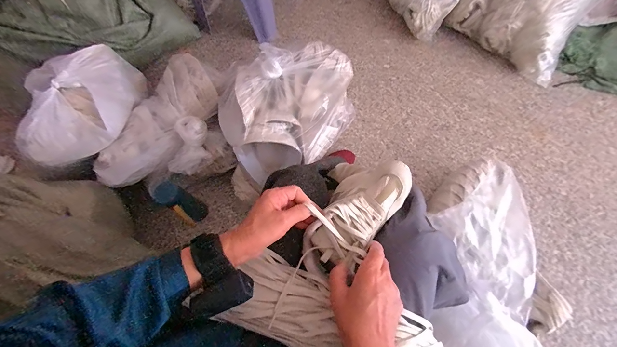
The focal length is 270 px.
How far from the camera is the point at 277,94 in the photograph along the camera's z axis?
0.741 meters

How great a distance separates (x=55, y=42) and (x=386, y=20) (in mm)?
1239

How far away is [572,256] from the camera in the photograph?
31.02 inches

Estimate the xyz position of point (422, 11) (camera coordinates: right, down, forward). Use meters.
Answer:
(0.430, -0.615, 1.014)

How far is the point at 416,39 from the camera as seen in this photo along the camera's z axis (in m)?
1.106

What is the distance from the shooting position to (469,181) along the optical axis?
0.753 metres

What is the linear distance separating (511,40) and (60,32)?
62.64 inches

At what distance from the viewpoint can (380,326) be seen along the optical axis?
300 mm

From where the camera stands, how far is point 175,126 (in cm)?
74.4

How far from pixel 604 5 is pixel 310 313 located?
1.630 m

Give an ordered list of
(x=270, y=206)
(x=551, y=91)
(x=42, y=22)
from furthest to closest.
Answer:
(x=551, y=91), (x=42, y=22), (x=270, y=206)

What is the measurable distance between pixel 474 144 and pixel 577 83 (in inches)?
20.20

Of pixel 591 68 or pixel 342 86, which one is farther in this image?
pixel 591 68

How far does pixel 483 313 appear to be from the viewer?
54.2 centimetres

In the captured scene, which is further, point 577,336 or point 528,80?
point 528,80

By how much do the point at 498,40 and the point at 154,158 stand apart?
4.167 ft

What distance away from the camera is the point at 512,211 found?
682 mm

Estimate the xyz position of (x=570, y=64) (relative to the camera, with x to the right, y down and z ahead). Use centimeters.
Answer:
(101.6, -42.3, 103.5)

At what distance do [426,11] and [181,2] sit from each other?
0.954 m

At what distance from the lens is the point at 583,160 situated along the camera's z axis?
903 millimetres

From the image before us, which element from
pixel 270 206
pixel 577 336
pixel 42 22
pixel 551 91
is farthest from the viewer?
pixel 551 91

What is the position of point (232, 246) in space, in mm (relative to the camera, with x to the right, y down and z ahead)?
(-95, 92, 334)

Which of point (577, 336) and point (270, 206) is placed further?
point (577, 336)
